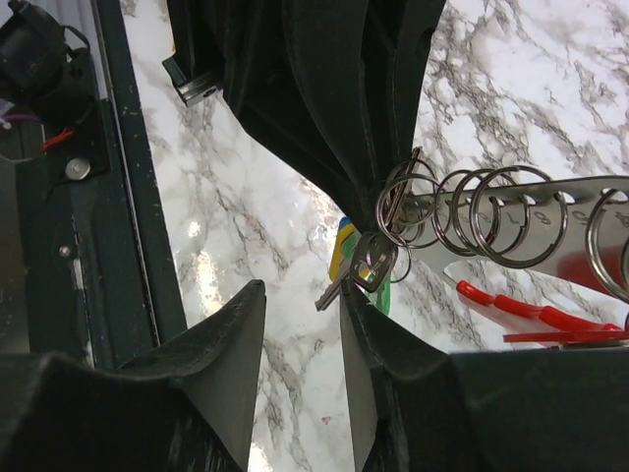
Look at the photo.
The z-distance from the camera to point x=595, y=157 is forty-four centimetres.
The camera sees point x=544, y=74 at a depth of forty-eight centimetres.
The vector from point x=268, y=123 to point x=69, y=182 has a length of forty-two centimetres.
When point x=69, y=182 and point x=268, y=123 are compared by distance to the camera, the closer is point x=268, y=123.
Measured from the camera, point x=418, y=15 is ten centimetres away.
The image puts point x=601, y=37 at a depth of forty-nine centimetres.
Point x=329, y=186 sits sixteen centimetres from the camera.
